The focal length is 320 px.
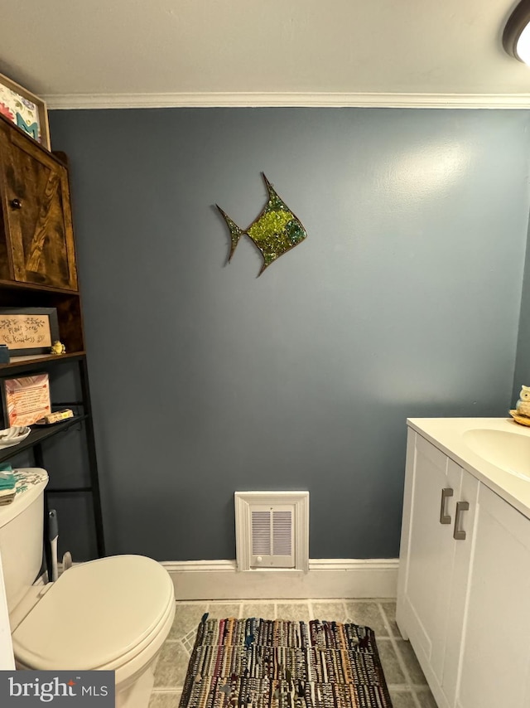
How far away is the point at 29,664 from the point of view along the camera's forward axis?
32.8 inches

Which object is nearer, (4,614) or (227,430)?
(4,614)

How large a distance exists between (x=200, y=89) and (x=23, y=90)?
63 cm

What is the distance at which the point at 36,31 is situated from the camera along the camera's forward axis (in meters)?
0.96

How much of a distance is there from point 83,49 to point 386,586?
2.47 meters

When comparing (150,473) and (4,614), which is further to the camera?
(150,473)

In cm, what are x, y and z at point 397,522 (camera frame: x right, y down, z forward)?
(63, 80, 151)

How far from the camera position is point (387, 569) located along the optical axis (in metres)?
1.52

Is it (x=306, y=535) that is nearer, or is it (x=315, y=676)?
(x=315, y=676)

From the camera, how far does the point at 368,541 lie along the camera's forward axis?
153 centimetres

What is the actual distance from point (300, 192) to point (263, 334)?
24.1 inches

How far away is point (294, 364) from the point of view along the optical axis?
4.66 feet

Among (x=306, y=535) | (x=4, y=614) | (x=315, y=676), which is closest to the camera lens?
(x=4, y=614)

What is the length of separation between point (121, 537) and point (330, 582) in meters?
1.02

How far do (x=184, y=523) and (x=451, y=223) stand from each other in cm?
180

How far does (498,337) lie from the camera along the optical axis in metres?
1.41

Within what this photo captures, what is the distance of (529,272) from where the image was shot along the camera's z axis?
1.35 metres

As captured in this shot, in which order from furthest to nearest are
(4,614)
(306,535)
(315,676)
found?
(306,535)
(315,676)
(4,614)

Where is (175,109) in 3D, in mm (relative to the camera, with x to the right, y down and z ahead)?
(-364, -990, 1283)

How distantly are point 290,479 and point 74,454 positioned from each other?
1004 millimetres

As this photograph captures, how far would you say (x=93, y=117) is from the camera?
1.29m

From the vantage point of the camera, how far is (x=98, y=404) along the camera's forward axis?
1.44 meters

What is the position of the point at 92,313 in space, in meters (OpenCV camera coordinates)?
(-0.76, -0.18, 1.39)
